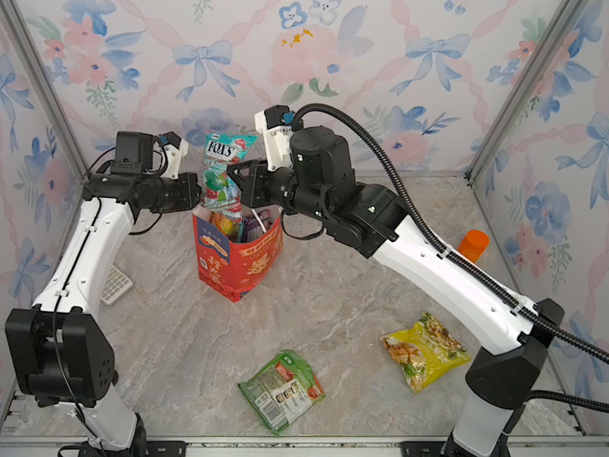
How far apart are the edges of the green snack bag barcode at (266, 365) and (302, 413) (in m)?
0.12
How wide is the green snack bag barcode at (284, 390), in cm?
14.6
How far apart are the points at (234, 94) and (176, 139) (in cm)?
35.9
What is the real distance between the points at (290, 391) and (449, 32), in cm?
87.2
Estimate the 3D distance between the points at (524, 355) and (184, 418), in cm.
62.5
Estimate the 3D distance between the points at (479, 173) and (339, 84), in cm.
54.0
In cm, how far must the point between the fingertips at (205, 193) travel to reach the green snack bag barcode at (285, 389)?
43.1
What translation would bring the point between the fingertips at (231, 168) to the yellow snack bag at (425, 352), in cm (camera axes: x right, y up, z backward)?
39.6, -36.4, -17.8
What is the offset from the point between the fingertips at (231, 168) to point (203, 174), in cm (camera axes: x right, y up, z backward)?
-5.3, -0.3, -5.8
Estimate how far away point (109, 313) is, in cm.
94.8
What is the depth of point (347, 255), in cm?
105.4
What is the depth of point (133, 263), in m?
1.04
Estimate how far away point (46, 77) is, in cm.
100.4
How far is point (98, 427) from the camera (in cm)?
56.2
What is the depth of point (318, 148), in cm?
48.4
